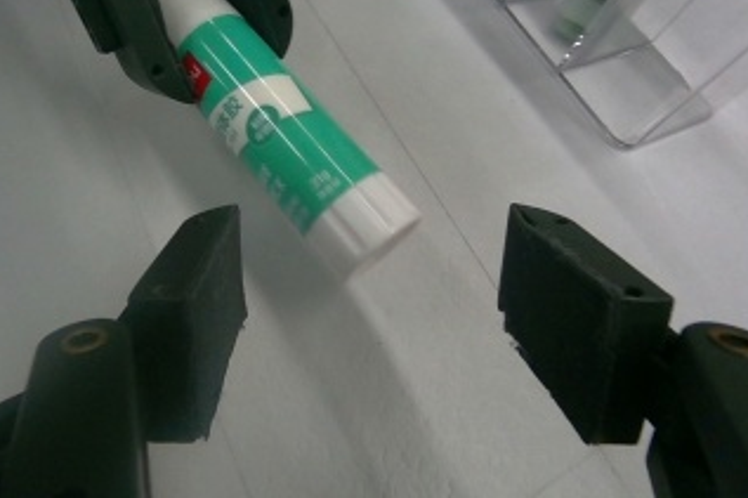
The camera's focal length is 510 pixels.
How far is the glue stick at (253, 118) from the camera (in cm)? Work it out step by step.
Real size: about 2.2 cm
Edge pixels: (227, 143), (295, 81)
Size in the image = sqrt((295 - 227)^2 + (143 - 81)^2) = 92 px
Distance from the camera = focal length * real size / size in the image = 510 * 2.2 / 92 = 12.2 cm
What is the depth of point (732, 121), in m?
0.214
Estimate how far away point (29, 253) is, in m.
0.145
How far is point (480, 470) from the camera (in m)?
0.136
